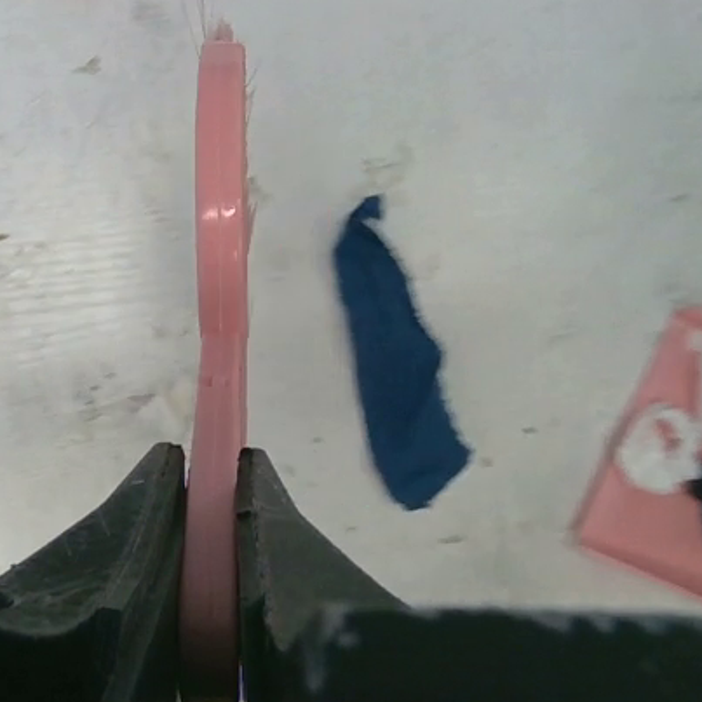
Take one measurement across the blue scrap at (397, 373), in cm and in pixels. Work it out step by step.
Real span ~ 15.4 cm
Endpoints: (352, 211), (433, 497)
Span in pixels = sqrt((433 - 352)**2 + (497 - 211)**2) = 297 px
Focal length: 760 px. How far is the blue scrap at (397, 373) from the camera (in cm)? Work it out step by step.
Depth = focal length * real span / span in pixels = 760 * 15.4 / 297 = 39.4 cm
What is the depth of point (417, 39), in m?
0.378
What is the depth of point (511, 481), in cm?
40.3
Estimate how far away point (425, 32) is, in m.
0.379
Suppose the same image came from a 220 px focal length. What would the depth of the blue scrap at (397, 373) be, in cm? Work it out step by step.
Depth = focal length * real span / span in pixels = 220 * 15.4 / 297 = 11.4 cm
